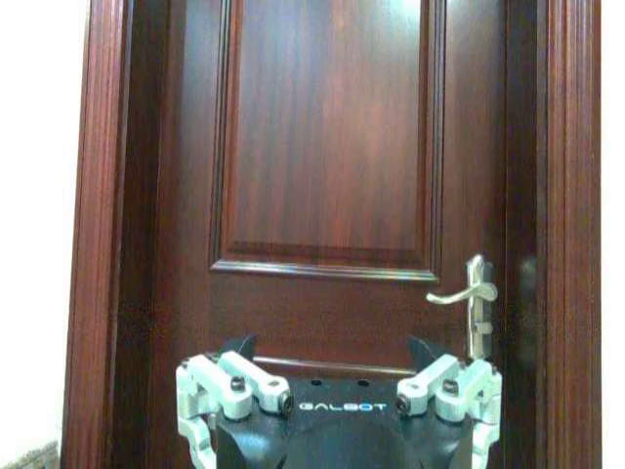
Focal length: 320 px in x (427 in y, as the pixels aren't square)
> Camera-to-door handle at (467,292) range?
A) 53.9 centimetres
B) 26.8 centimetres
A
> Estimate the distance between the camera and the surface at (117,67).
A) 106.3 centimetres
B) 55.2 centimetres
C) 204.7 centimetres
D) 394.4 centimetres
B
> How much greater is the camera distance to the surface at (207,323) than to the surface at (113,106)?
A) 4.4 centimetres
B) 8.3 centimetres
B
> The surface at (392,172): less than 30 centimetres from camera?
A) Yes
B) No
B
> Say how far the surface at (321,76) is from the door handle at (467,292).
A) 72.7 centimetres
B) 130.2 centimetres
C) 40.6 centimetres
C
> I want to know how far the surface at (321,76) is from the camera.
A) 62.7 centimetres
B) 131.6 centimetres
A
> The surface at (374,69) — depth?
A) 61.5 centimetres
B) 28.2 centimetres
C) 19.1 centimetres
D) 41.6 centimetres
A
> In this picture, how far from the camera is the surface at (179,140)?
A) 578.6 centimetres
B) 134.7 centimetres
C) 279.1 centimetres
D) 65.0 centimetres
D
